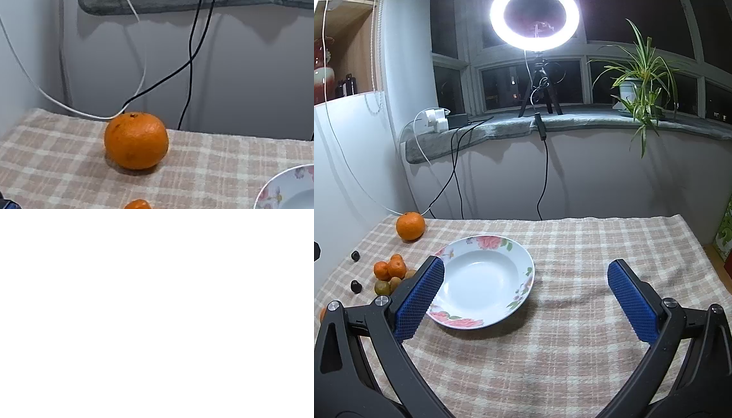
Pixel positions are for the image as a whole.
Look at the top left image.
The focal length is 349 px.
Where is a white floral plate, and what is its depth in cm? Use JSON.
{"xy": [271, 194], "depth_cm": 32.2}
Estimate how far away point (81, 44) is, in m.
0.60
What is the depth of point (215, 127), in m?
0.64
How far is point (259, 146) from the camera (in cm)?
44.2
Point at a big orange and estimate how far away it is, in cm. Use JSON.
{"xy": [135, 140], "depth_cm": 37.2}
